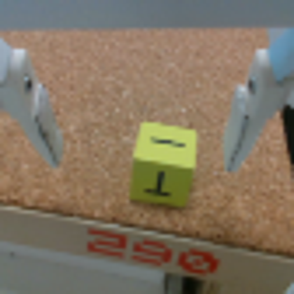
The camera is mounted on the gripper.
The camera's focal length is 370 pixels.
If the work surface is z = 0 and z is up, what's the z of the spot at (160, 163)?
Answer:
0.033 m
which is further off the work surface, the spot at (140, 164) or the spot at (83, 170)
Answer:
the spot at (140, 164)
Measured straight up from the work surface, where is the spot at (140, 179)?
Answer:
0.019 m
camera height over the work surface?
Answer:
0.171 m
